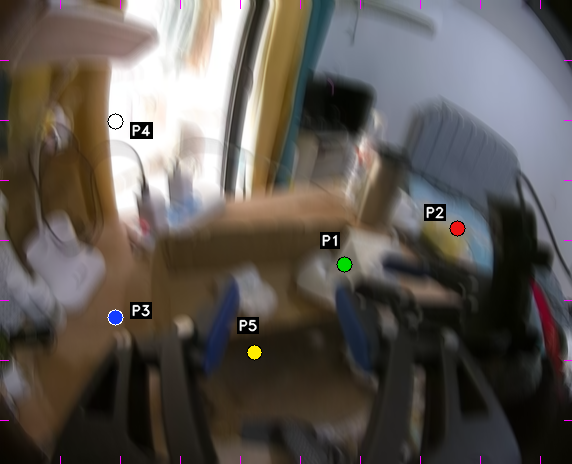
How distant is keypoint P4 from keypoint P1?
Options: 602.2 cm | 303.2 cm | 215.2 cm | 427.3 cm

215.2 cm

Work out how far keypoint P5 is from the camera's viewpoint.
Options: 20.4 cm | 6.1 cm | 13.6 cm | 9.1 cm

20.4 cm

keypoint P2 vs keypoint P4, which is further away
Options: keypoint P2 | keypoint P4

keypoint P4

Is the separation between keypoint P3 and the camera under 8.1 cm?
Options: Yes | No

No

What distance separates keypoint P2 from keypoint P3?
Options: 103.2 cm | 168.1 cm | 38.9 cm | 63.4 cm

63.4 cm

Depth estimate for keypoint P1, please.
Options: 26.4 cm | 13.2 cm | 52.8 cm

26.4 cm

